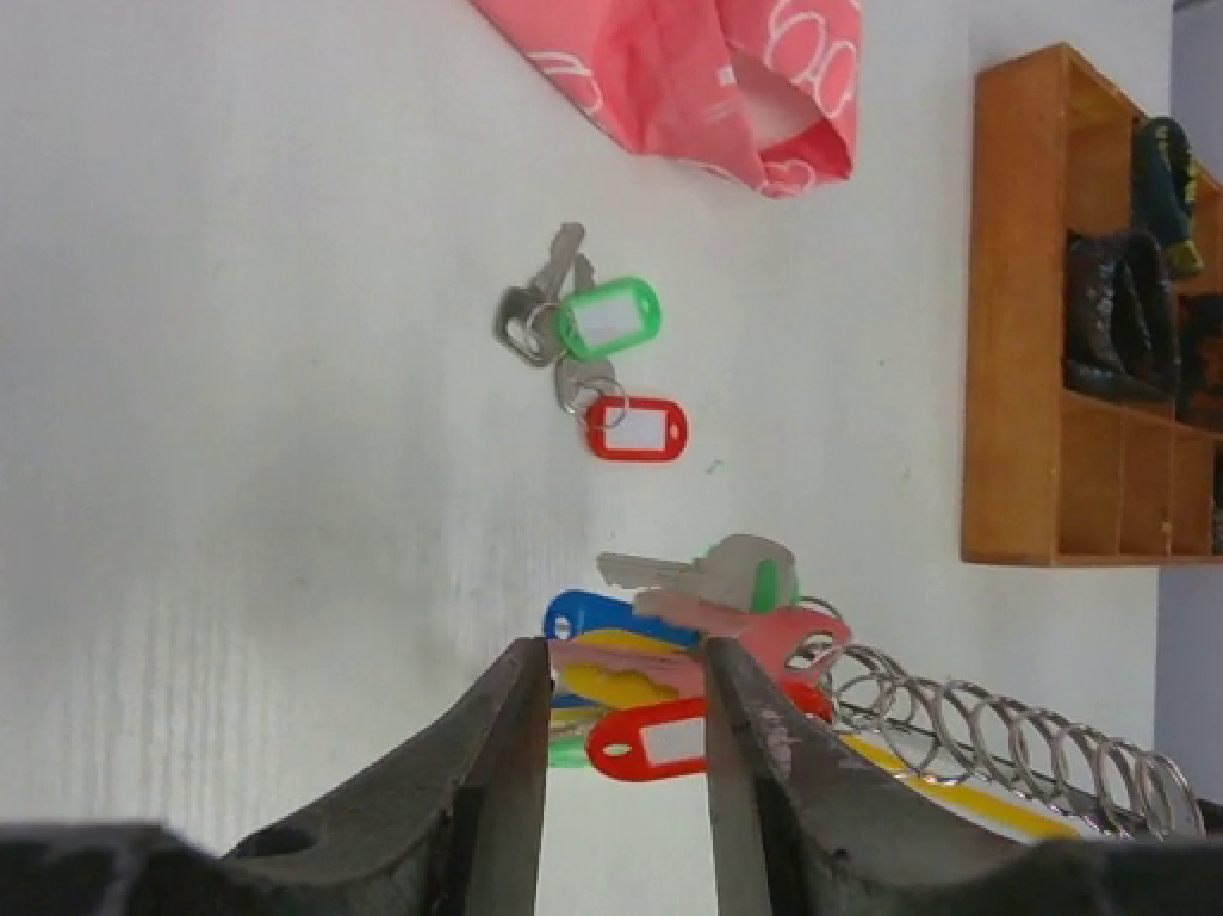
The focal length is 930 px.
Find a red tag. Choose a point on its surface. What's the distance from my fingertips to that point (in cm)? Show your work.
Where the fingertips would meet: at (622, 657), depth ≈ 14.9 cm
Red tag: at (640, 430), depth ≈ 32.9 cm
Forward = object depth − fingertip depth = 32.9 − 14.9 = 18.0 cm
Right of the fingertips ≈ 0.3 cm
Down from the fingertips ≈ -5.7 cm
Straight-line distance = √(forward² + right² + down²) = √(18.0² + 0.3² + (-5.7)²) = 18.9 cm
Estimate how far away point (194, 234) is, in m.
0.23
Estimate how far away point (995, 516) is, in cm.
47.6
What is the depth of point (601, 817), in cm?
32.2
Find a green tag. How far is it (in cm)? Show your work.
Pixel: (609, 318)
Opposite edges: (598, 286), (619, 349)
Size in pixels = √((619 − 598)² + (349 − 286)²) = 66 px
Physical size ≈ 2.2 cm
Depth = focal length × physical size ÷ size in pixels = 930 × 2.2 ÷ 66 = 31.0 cm
